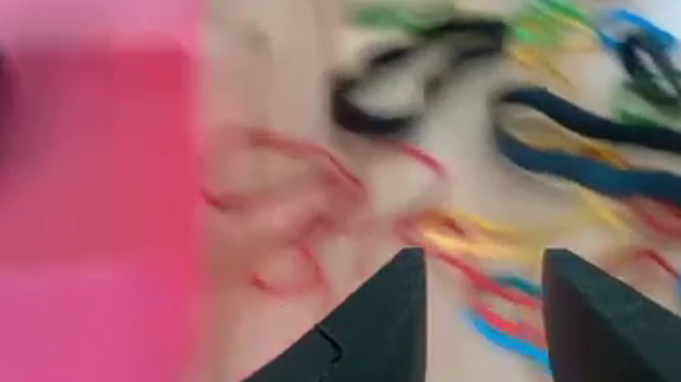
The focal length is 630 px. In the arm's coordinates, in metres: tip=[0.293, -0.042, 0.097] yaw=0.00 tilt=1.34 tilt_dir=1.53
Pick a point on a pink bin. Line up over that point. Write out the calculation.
Pink bin: at (0, 289)
Spot straight below the gripper: below the image
Gap right in the image: about -0.141 m
Gap up in the image: about 0.073 m
Image right, in the arm's axes = (cos(yaw), sin(yaw)) = (cos(0.00), sin(0.00)) = (1.000, 0.000)
Image up, in the arm's axes = (-sin(yaw), cos(yaw)) = (0.000, 1.000)
Move = gap right * image right + gap up * image up = -0.141 * (1.000, 0.000) + 0.073 * (0.000, 1.000) = (-0.141, 0.073) m
Target = tip + move = (0.293, -0.042) + (-0.141, 0.073) = (0.152, 0.031) m
Length of the move = sqrt((-0.141)^2 + 0.073^2) = 0.159 m
Lined up to begin with (within 0.02 m)? 0.159 >= 0.02, so no
